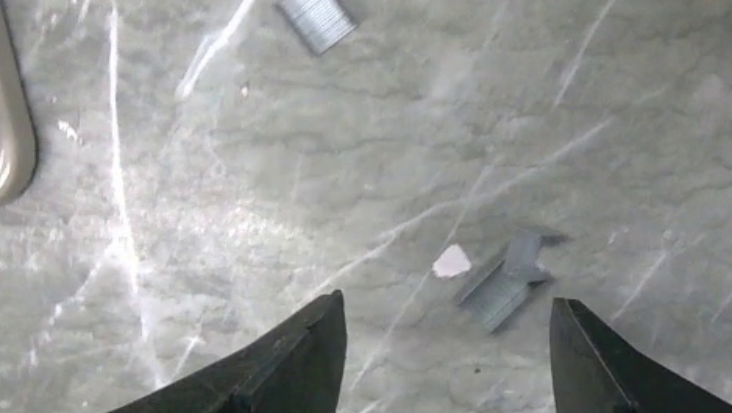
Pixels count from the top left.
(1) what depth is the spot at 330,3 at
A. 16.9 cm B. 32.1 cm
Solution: A. 16.9 cm
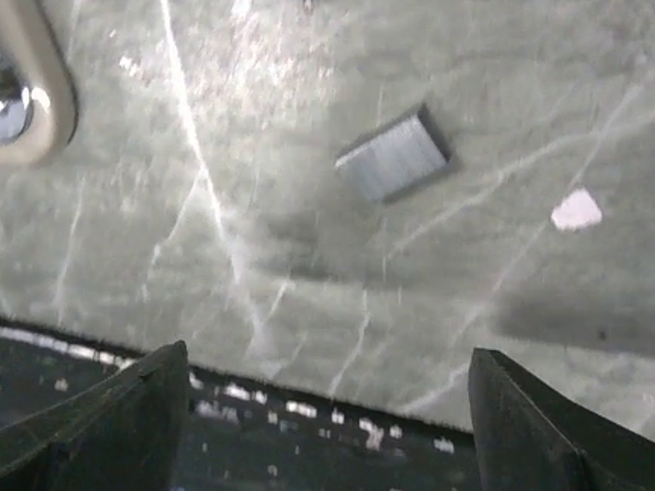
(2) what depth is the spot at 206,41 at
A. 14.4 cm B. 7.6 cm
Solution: A. 14.4 cm
